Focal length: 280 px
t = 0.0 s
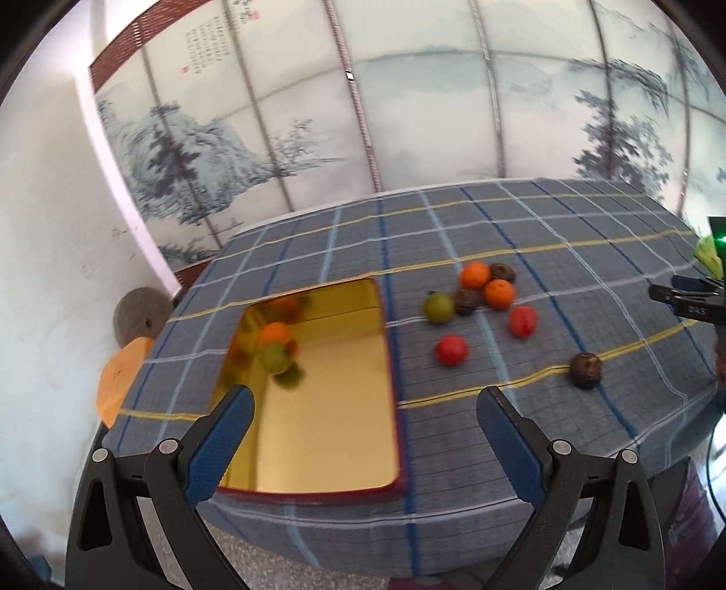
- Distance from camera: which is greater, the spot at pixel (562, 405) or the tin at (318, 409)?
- the tin at (318, 409)
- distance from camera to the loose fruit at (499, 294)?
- 29.1cm
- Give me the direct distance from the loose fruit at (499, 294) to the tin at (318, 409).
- 23.3cm
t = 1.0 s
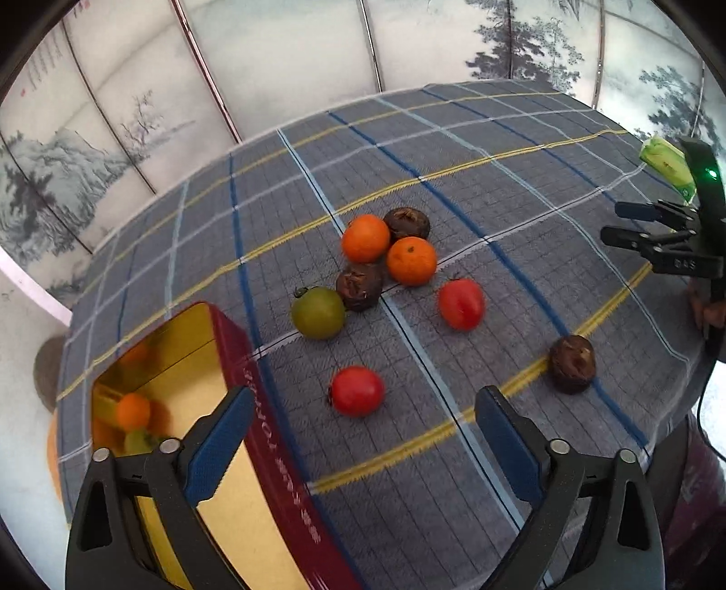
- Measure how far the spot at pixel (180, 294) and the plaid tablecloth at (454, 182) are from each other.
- 32.0cm
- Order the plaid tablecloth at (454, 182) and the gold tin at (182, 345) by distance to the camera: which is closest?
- the gold tin
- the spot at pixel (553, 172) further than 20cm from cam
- yes
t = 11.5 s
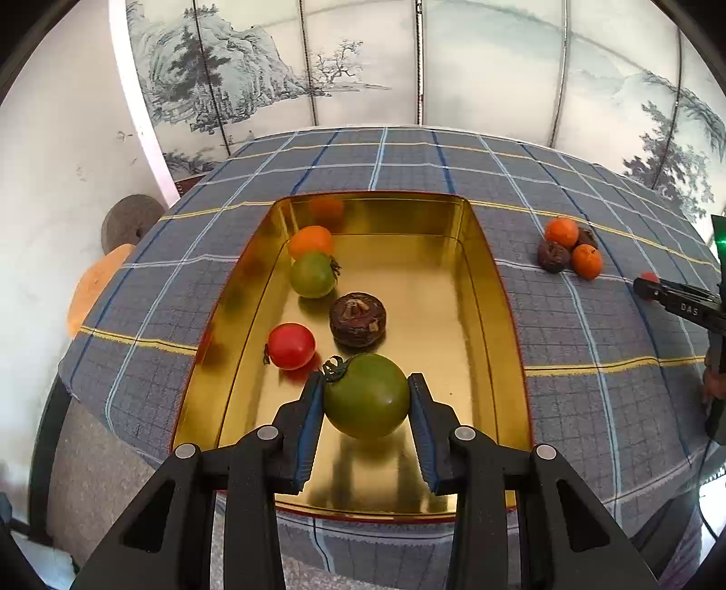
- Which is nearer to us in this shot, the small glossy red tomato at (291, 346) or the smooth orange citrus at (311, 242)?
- the small glossy red tomato
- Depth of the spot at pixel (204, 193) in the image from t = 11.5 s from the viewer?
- 38.4cm
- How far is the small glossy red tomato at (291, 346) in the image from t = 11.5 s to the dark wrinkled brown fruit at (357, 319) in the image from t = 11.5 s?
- 4.5cm
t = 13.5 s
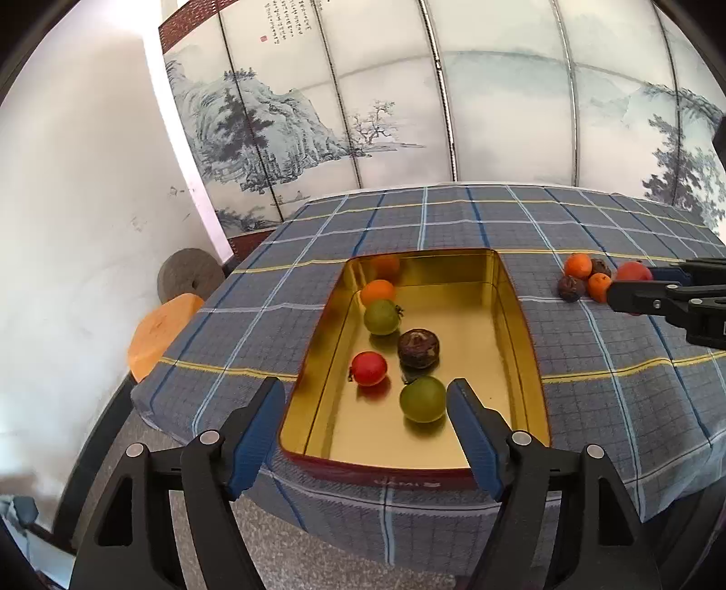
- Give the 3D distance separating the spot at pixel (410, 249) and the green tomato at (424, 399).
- 27.0cm
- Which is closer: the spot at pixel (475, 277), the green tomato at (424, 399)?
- the green tomato at (424, 399)
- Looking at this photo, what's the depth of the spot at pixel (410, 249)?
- 41.0cm
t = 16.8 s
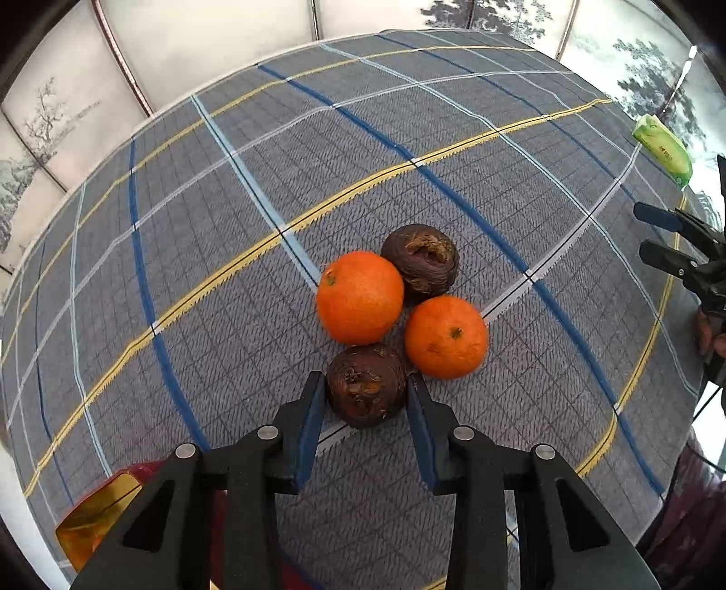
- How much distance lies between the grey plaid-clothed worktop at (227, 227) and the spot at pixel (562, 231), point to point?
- 22.9cm
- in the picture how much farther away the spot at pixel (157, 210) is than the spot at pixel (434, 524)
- 7.0cm
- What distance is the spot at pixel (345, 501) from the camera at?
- 10.9cm
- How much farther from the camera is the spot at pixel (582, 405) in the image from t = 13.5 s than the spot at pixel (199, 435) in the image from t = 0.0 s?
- 9.9cm
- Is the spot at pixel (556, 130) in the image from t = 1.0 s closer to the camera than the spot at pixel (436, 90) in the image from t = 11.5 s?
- yes
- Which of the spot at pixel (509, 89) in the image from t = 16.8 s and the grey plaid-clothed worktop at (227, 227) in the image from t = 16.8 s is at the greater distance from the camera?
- the spot at pixel (509, 89) in the image from t = 16.8 s
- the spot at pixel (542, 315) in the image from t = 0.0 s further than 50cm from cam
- no
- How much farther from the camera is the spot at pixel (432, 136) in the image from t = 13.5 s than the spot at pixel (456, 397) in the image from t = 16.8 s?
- 74.6cm
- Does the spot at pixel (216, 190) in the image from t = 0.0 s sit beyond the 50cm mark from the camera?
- yes
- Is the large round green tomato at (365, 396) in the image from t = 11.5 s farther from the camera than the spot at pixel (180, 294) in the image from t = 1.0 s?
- no
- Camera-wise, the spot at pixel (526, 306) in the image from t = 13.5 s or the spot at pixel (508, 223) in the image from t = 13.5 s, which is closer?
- the spot at pixel (526, 306) in the image from t = 13.5 s
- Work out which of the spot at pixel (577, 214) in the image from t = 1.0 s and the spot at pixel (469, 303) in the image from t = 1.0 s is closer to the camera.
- the spot at pixel (469, 303) in the image from t = 1.0 s
